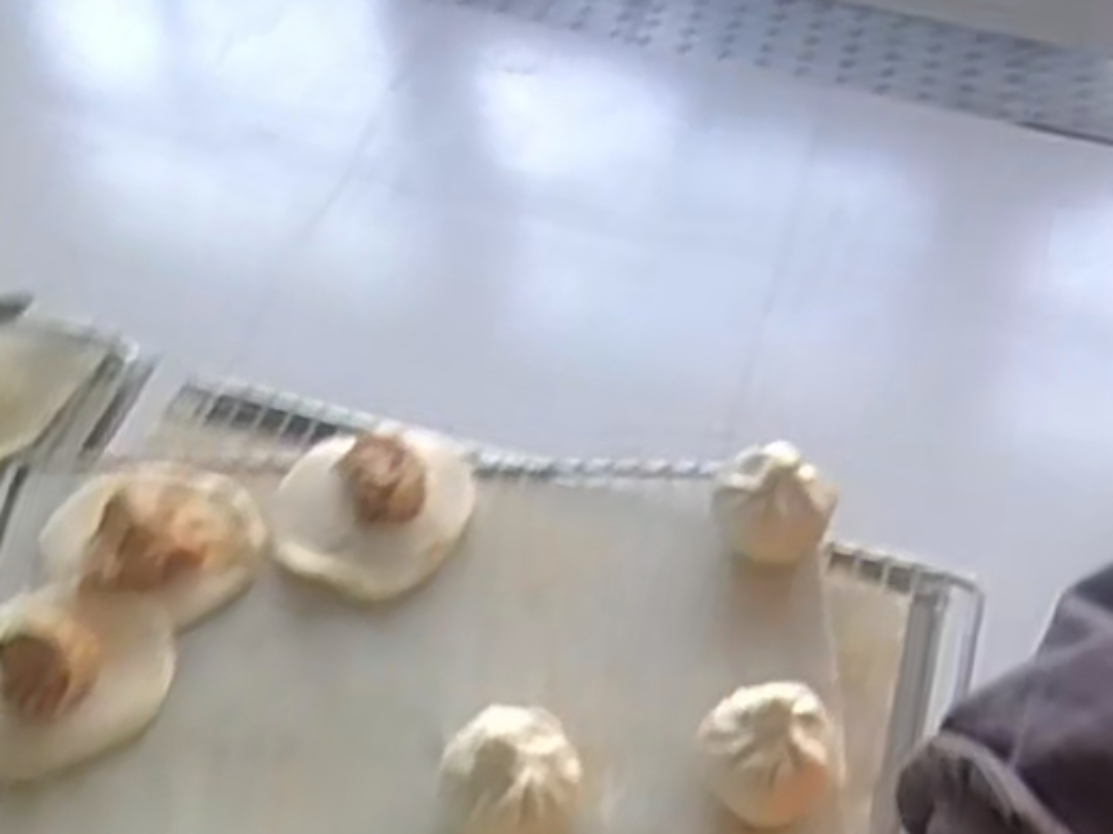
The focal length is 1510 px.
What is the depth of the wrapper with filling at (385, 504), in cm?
70.2
